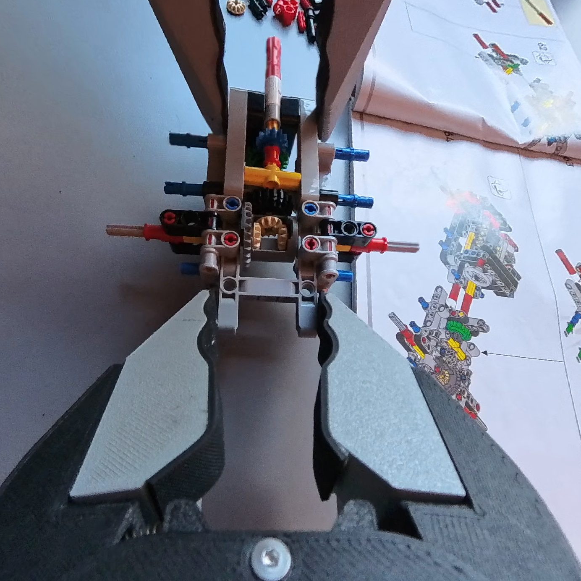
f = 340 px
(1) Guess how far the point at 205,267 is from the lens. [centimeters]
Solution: 13.0 cm
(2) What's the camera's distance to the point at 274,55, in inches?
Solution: 6.6 in
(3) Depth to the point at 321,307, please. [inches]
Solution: 5.0 in
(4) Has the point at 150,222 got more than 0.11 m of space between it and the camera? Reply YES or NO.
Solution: YES
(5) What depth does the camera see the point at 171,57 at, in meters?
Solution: 0.223 m
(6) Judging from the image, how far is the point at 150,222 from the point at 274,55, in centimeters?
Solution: 9.7 cm
